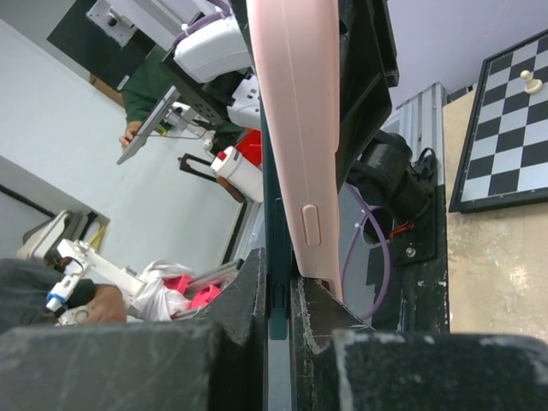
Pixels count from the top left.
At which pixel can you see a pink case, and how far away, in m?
(299, 128), 0.07 metres

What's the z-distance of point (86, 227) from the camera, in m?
Around 2.53 metres

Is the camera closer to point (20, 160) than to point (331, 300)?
No

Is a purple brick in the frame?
No

